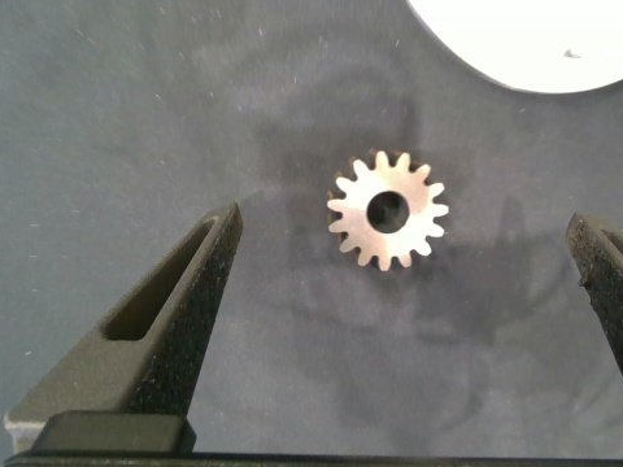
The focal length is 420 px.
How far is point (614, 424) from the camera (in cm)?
21.1
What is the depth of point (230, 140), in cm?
15.7
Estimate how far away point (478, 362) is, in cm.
19.3
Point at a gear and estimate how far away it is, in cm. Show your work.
Location: (388, 212)
Opposite edges: (378, 152), (395, 257)
Apparent size = √((395 - 378)² + (257 - 152)²) = 106 px
Physical size ≈ 3.7 cm
Distance from the camera = focal length × physical size / apparent size = 420 × 3.7 / 106 = 14.7 cm
